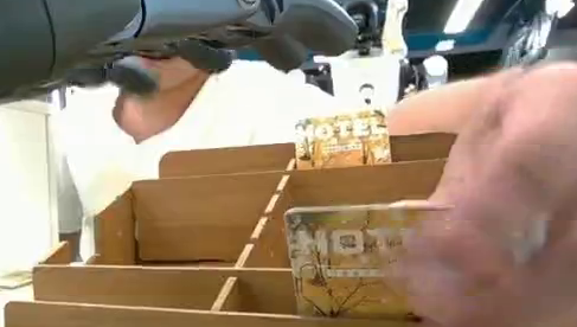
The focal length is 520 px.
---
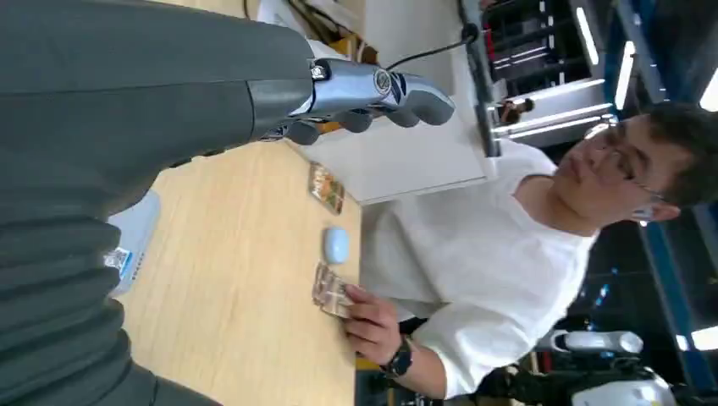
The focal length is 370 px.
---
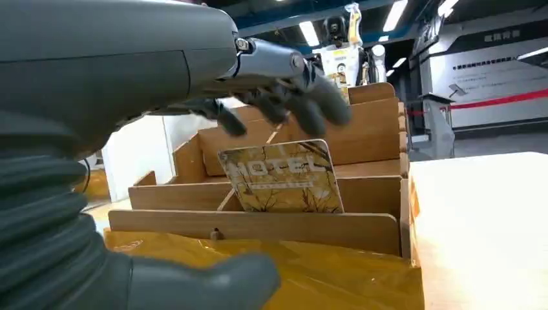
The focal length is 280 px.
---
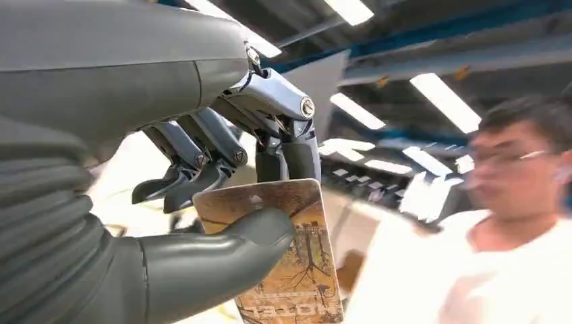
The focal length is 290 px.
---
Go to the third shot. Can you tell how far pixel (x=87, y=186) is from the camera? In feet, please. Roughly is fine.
2 ft

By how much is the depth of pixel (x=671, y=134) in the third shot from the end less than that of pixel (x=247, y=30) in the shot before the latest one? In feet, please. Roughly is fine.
13 ft

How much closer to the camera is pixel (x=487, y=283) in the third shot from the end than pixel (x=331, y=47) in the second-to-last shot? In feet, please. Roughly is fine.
5 ft

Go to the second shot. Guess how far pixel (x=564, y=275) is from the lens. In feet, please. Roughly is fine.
2 ft

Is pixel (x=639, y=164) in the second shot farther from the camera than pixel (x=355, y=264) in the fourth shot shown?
no

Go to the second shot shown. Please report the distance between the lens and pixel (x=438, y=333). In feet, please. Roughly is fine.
2 ft

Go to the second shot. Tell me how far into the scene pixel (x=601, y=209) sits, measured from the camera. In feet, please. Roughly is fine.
2 ft

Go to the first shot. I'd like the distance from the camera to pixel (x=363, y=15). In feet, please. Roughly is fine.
8 ft

